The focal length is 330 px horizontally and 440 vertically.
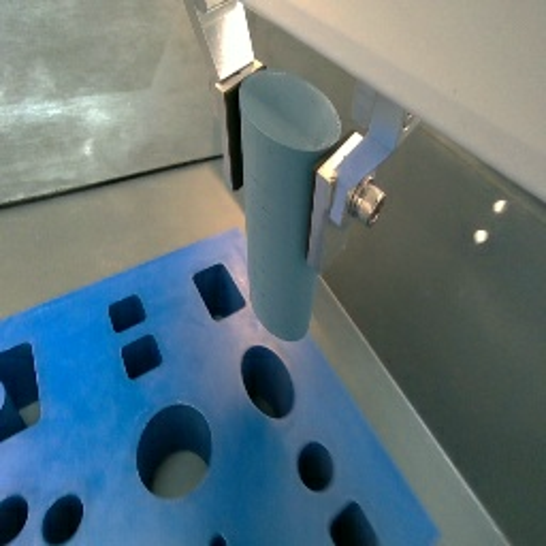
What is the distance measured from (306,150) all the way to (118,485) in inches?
6.42

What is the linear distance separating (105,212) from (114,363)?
205 millimetres

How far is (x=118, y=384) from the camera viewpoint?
209mm

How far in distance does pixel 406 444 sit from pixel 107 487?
0.21 metres

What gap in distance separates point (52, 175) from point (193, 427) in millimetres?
299

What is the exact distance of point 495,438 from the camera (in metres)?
0.23

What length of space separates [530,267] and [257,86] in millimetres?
204

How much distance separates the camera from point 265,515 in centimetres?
17.8

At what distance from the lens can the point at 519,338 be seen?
221 millimetres

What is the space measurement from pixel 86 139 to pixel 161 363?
279mm

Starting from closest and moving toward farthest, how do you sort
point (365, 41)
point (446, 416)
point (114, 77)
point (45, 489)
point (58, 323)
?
point (365, 41) < point (45, 489) < point (58, 323) < point (446, 416) < point (114, 77)

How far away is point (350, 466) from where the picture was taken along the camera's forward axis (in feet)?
0.65

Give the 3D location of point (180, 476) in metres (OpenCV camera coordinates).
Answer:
(-0.059, 0.105, 0.227)

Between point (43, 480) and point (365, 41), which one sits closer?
point (365, 41)

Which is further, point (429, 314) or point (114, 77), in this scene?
point (114, 77)

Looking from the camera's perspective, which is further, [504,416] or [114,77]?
[114,77]

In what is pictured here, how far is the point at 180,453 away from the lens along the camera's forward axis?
0.23 m

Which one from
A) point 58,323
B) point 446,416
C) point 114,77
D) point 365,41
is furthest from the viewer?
point 114,77

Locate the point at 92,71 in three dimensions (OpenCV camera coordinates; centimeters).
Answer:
(-21.2, -18.4, 40.1)

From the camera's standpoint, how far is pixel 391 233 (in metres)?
0.29

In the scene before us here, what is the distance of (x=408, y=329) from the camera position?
11.19 inches

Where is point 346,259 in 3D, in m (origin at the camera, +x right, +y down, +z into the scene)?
(0.080, -0.010, 0.333)

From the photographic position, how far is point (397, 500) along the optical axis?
0.623 ft
